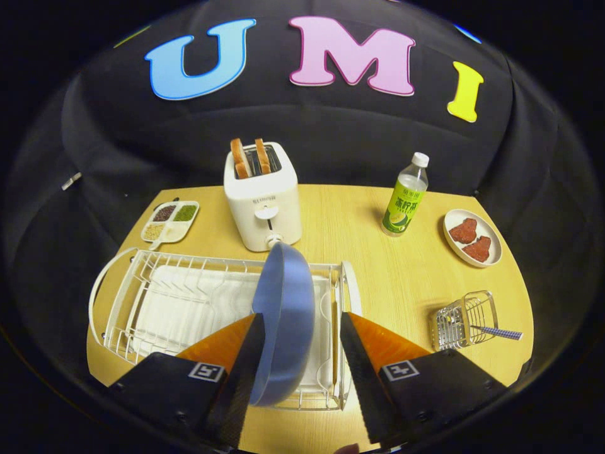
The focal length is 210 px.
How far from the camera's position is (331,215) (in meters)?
0.49

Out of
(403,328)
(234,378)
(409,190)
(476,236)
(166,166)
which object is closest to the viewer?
(234,378)

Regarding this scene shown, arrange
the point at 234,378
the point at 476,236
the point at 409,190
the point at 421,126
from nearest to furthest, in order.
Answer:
the point at 234,378 → the point at 409,190 → the point at 476,236 → the point at 421,126

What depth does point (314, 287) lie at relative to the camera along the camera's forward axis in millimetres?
340

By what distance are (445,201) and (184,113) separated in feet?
2.71

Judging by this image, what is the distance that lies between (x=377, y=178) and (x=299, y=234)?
398 mm

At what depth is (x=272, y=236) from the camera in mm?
375

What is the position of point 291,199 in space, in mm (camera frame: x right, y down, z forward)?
(-18, -52, 334)

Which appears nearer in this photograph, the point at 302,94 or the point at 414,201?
the point at 414,201

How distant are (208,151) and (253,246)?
37.9 centimetres

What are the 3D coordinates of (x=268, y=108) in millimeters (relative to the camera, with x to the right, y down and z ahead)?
(-89, -352, 444)

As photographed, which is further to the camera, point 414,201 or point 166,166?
point 166,166

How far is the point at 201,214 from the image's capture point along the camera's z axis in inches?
19.45

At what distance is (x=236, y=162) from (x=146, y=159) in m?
0.48

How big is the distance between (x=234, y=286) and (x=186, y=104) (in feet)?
1.78

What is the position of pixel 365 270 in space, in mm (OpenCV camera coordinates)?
(122, 96, 381)

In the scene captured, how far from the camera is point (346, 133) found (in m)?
0.52

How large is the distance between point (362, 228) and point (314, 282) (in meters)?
0.19

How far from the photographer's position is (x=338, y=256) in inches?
16.01

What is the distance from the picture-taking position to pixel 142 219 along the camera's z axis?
1.615 feet

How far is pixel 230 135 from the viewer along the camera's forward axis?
0.50 m

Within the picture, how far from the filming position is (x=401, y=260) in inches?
15.43
